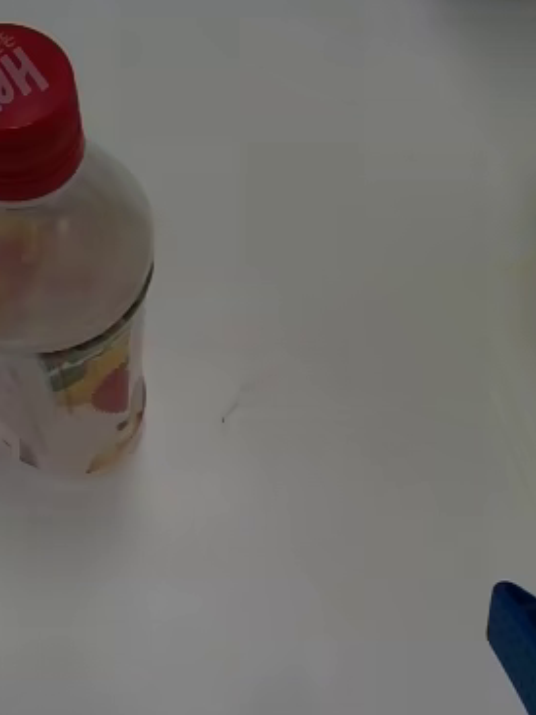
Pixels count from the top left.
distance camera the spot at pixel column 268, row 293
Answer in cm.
about 37.9 centimetres
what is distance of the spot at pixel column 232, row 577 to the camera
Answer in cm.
about 31.9 centimetres
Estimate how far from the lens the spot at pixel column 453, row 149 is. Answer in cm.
about 44.1 centimetres
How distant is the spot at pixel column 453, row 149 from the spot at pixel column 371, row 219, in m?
about 0.072 metres
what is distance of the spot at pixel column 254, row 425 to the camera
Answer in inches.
about 13.8 inches
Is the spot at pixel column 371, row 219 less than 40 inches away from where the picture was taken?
yes
